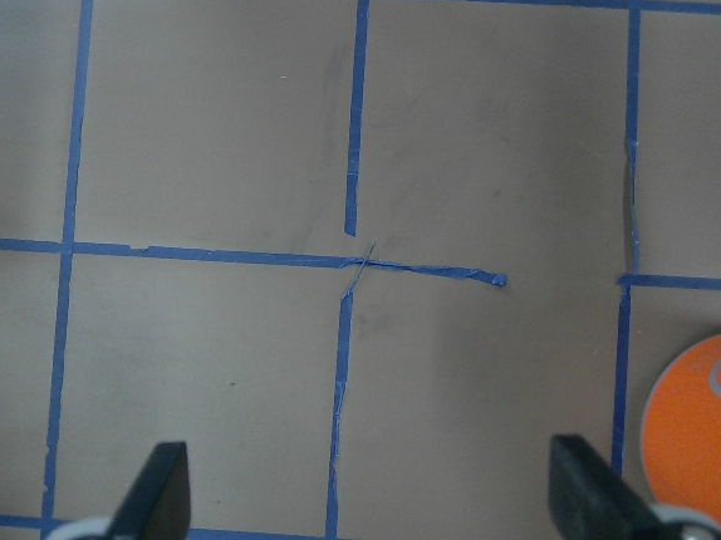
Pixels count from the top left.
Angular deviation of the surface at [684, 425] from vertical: 23 deg
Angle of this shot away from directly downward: 3 deg
